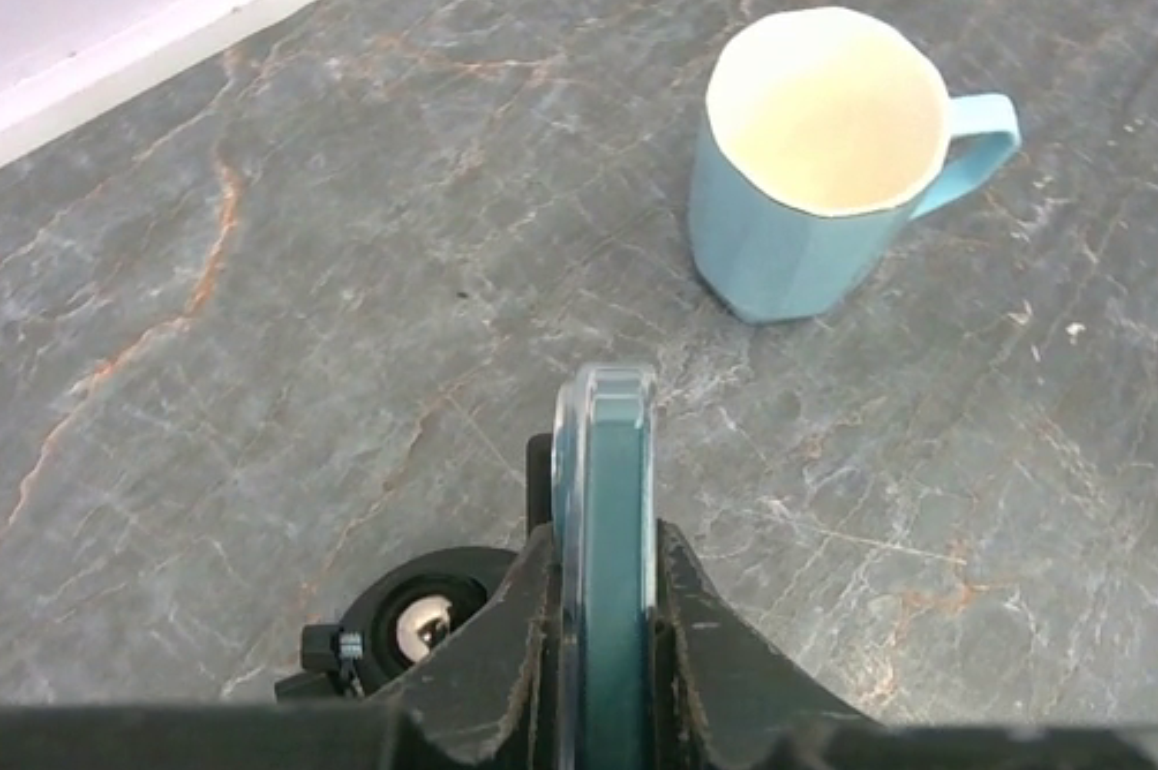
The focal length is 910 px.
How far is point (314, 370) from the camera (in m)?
0.380
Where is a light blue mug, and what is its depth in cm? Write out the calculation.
Pixel: (833, 118)
Endpoints: (692, 245), (924, 56)
Apparent size = sqrt((924 - 692)^2 + (245 - 56)^2) = 299 px
Physical size: about 10.7 cm
Distance = focal length * physical size / apparent size = 910 * 10.7 / 299 = 32.6 cm
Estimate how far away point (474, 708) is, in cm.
7.7
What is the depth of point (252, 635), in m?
0.345
